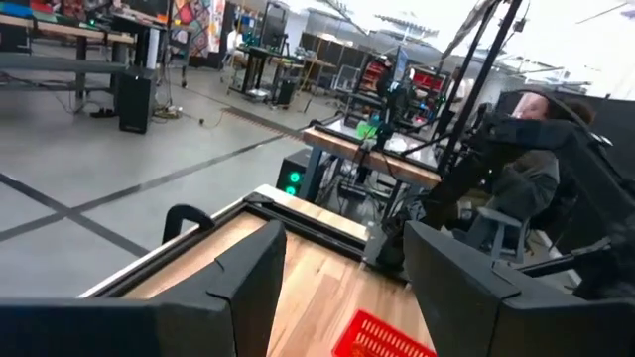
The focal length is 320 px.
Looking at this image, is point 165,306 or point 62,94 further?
point 62,94

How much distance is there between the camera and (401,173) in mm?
1724

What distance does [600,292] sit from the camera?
595 millimetres

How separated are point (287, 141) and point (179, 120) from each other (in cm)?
148.2

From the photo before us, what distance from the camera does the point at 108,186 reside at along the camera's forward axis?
7.593ft

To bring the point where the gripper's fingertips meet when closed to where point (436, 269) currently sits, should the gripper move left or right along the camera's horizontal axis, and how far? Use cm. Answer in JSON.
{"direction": "right", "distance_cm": 2.0}

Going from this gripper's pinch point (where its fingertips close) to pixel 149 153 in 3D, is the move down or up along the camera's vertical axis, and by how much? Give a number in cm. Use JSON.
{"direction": "up", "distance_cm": 28.6}

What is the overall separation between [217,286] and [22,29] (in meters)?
4.035

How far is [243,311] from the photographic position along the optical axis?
63 mm

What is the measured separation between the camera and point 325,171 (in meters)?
2.579

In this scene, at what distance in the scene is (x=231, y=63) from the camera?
6577 millimetres

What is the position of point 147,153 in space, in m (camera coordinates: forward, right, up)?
(3.035, -1.636, 0.266)

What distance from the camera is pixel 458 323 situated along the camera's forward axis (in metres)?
0.073

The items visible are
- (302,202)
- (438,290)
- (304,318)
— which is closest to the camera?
(438,290)

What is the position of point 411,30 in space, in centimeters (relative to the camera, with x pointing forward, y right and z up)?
(516.3, 148.2, 244.1)

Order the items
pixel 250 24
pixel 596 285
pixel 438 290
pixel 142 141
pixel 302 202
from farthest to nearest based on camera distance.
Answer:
pixel 250 24, pixel 142 141, pixel 302 202, pixel 596 285, pixel 438 290

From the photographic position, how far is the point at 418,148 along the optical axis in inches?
77.04

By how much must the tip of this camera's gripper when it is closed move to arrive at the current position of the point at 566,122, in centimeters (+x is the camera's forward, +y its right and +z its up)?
(32.1, 32.4, 9.9)

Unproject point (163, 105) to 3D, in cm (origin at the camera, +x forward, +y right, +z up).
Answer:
(413.2, -202.2, 97.8)

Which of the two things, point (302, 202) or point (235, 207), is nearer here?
point (235, 207)

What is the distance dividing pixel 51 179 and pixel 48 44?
2.445m

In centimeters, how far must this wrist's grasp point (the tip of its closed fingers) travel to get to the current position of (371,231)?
75.2

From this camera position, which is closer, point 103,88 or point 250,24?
point 103,88

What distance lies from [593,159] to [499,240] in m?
1.648

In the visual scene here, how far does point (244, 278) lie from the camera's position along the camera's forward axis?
0.214 feet

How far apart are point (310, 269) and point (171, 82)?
6.071 meters

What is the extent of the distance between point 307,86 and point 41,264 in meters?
5.272
